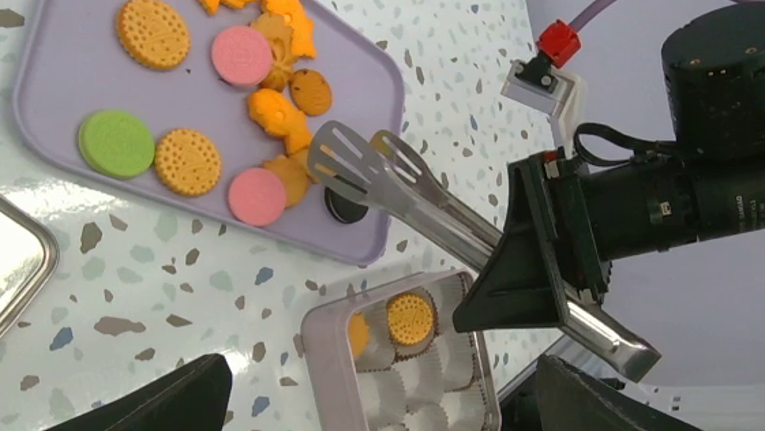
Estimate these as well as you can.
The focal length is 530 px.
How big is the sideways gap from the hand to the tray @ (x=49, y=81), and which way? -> 21.2 centimetres left
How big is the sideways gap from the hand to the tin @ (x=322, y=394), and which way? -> 6.5 centimetres left
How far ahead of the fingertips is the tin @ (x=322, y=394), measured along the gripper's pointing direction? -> 14.5 centimetres
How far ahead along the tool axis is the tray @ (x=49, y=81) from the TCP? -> 22.6 centimetres
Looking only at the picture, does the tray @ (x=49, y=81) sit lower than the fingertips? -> no
